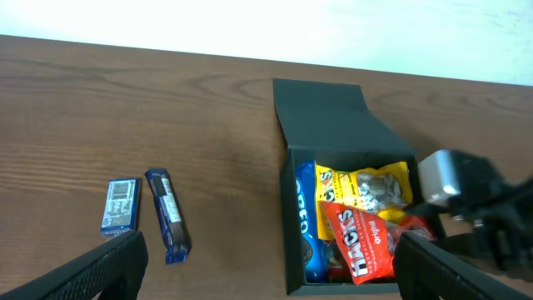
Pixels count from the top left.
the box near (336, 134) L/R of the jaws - Right.
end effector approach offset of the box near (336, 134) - 33.7 centimeters.
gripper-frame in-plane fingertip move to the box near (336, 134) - 10.9 centimeters right / 9.9 centimeters down.
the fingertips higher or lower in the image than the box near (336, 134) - Lower.
